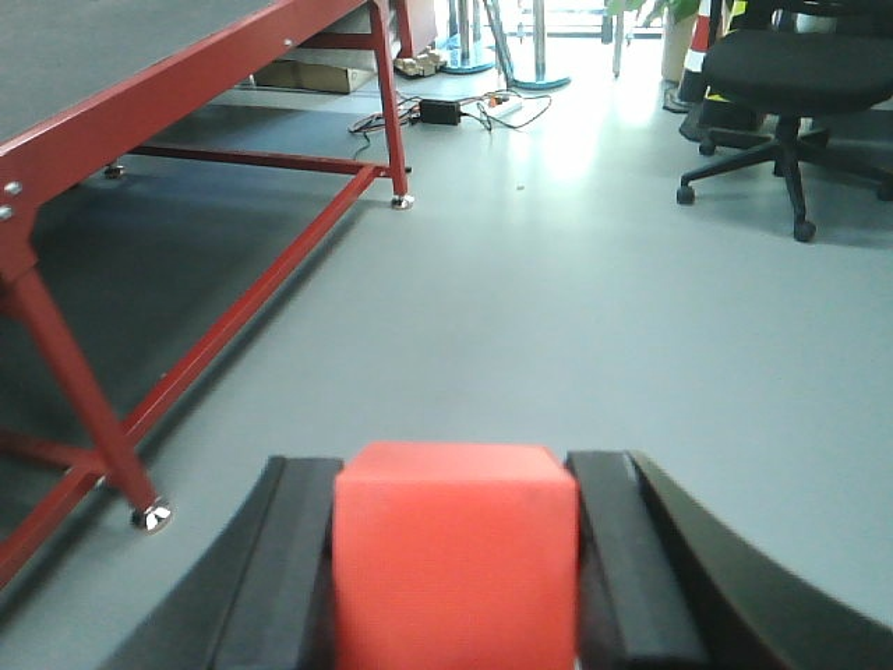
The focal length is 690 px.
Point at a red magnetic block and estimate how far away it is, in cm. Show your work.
Pixel: (454, 536)
Edges: (334, 556), (576, 556)
Apparent size = 576 - 334 = 242 px
Real size ≈ 3.2 cm
Depth = focal length * real size / apparent size = 690 * 3.2 / 242 = 9.1 cm
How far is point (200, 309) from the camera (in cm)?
195.2
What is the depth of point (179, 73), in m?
1.235
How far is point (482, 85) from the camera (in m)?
3.177
